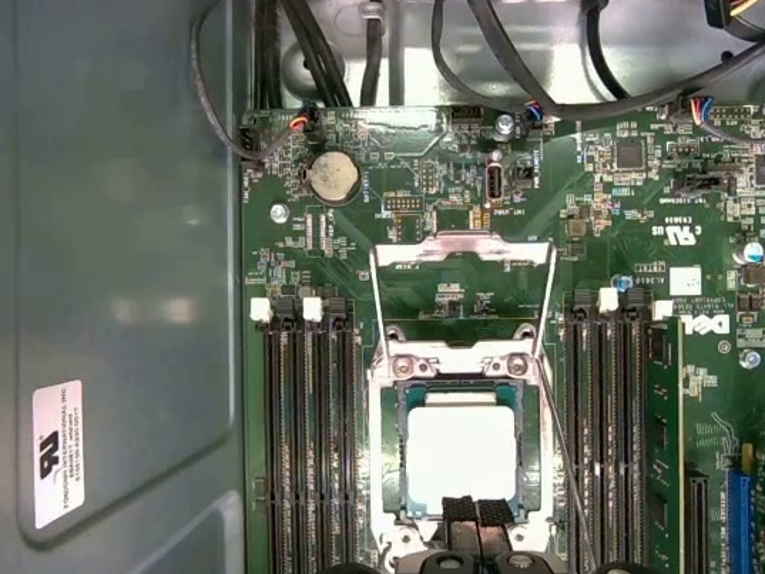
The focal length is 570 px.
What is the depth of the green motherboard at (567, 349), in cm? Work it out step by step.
Physical size ≈ 18.3 cm
Endpoints: (565, 560), (570, 121)
Size in the image = √((570 − 565)² + (560 − 121)²) = 439 px
Depth = focal length × physical size ÷ size in the image = 570 × 18.3 ÷ 439 = 23.8 cm
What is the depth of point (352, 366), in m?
0.23
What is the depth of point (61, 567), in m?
0.13
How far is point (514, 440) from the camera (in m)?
0.23
